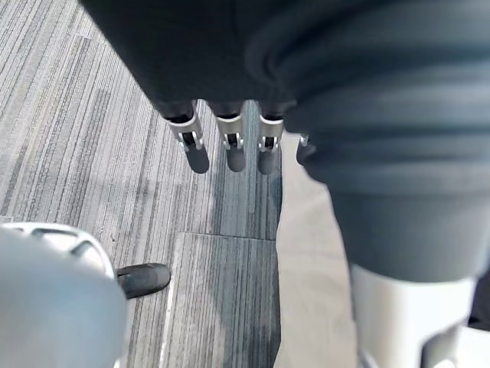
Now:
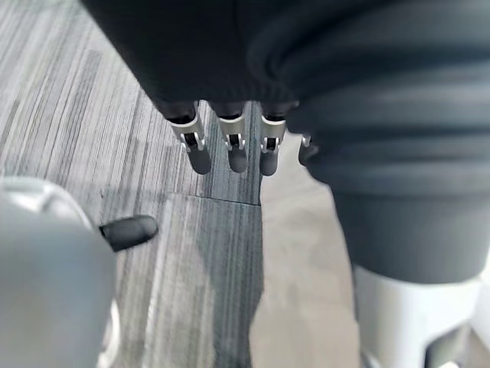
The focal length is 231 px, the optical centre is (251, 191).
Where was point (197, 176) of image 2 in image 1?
[207, 214]
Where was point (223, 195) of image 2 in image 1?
[232, 231]
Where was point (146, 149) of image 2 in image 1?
[157, 189]
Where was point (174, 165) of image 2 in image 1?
[184, 203]
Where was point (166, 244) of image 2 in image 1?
[177, 285]
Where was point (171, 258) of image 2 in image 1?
[182, 299]
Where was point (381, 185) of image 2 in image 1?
on the gripper
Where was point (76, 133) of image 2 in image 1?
[87, 176]
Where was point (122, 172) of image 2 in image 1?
[133, 214]
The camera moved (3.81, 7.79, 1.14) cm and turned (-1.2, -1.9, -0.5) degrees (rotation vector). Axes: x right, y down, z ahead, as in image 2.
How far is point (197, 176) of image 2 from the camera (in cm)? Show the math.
Match in image 1: (207, 214)
Lens distortion: small
Corrected for the turn = (207, 214) rotated by (1.2, 1.9, 0.5) degrees = (215, 209)
Shift in y = 209 − 176 = 33 px
Pixels from centre = 209 − 191 = 18 px
Depth = (focal length × move down − pixels from centre × move ahead) ÷ shift = (231 × 7.79 − 18 × 1.14) ÷ 33 = (1799.49 − 20.52) ÷ 33 = 1778.97 ÷ 33 = 53.9 cm
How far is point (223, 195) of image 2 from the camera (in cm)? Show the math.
Match in image 1: (232, 231)
Lens distortion: small
Corrected for the turn = (232, 231) rotated by (1.2, 1.9, 0.5) degrees = (239, 226)
Shift in y = 226 − 195 = 31 px
Pixels from centre = 226 − 191 = 35 px
Depth = (focal length × move down − pixels from centre × move ahead) ÷ shift = (231 × 7.79 − 35 × 1.14) ÷ 31 = (1799.49 − 39.9) ÷ 31 = 1759.59 ÷ 31 = 56.8 cm
